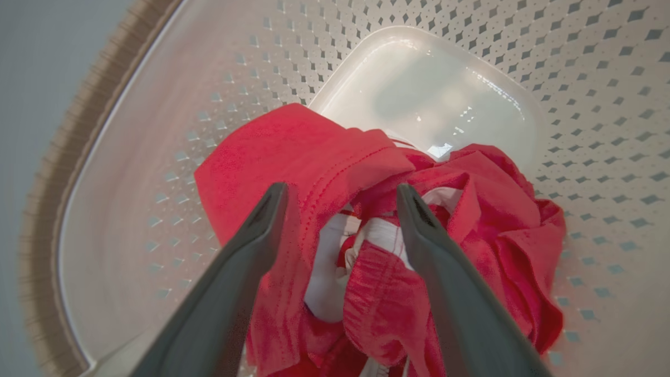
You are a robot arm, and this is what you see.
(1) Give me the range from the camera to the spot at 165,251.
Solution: 16.6 centimetres.
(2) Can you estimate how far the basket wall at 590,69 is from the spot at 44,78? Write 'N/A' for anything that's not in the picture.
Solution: 55.2 centimetres.
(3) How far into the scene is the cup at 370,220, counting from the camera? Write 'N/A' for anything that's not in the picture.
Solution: N/A
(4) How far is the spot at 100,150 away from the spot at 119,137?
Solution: 1.0 centimetres.
